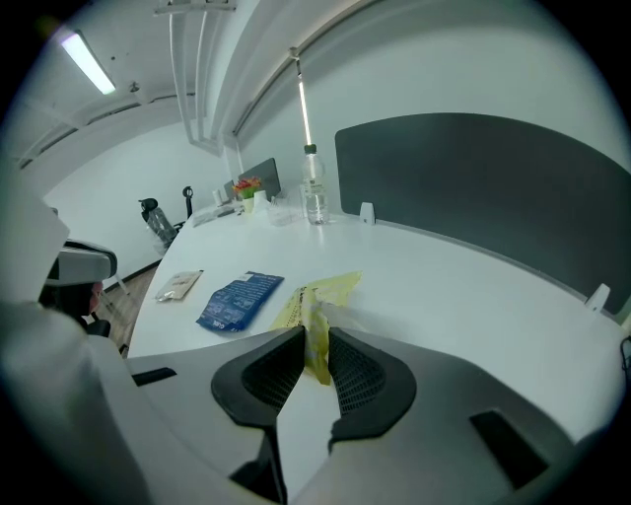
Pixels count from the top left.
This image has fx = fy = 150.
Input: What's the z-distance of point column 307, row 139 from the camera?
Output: 80.8 cm.
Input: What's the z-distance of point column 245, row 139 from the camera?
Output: 155.4 cm.
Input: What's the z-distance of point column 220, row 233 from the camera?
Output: 52.0 cm.
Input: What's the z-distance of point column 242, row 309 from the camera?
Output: 17.2 cm.
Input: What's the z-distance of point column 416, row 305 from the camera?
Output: 15.4 cm.
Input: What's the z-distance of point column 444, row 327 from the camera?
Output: 12.1 cm.
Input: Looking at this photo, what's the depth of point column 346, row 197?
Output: 41.3 cm.
